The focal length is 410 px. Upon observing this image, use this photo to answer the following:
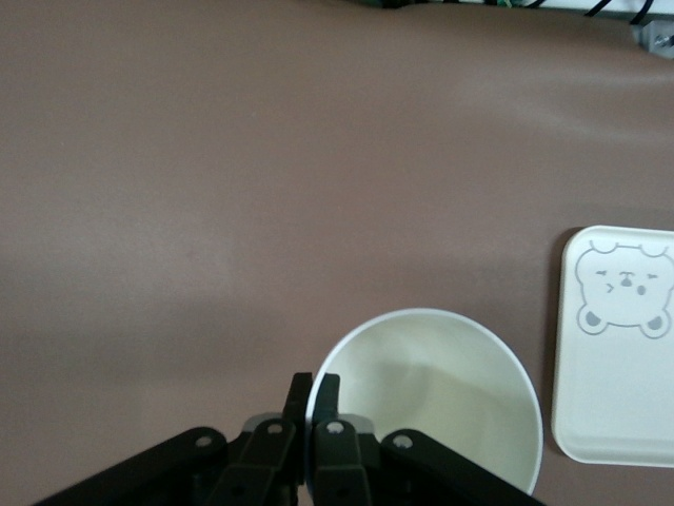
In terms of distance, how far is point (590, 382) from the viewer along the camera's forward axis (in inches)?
15.14

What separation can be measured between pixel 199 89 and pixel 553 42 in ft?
1.123

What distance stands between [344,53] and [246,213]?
177 millimetres

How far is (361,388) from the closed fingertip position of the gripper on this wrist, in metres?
0.047

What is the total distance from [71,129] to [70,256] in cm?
11.6

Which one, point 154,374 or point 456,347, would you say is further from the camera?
point 154,374

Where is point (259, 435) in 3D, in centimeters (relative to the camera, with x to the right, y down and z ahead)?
(-2.3, 5.0, 11.5)

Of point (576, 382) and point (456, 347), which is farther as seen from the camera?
point (576, 382)

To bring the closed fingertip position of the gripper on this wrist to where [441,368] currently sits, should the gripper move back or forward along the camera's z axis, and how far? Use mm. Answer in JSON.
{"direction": "forward", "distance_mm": 28}

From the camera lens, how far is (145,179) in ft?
1.220

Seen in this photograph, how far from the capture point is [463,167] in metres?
0.387

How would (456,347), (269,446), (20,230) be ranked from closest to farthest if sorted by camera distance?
(269,446) < (456,347) < (20,230)

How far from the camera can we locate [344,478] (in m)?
0.089

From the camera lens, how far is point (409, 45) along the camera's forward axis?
1.268 feet

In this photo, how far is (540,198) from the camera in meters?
0.389

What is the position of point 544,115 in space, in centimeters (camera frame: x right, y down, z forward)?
(19.8, -13.7, 39.1)

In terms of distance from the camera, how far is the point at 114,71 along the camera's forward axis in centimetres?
37.2

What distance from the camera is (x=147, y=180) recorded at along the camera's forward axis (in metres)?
0.372

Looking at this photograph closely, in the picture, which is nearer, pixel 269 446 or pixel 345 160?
pixel 269 446

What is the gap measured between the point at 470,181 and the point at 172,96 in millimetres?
289

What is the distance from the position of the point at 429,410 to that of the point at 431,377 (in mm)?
16

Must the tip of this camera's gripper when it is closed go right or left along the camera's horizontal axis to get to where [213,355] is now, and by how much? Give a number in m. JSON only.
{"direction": "left", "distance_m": 0.105}

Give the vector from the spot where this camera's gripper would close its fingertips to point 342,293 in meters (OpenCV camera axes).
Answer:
(0.013, -0.029, 0.214)

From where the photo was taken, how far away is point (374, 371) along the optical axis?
207 millimetres

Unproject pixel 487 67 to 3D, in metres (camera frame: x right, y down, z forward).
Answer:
(0.141, -0.182, 0.390)

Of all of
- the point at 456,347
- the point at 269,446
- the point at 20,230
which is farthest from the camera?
the point at 20,230

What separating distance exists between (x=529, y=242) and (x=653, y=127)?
17.0 centimetres
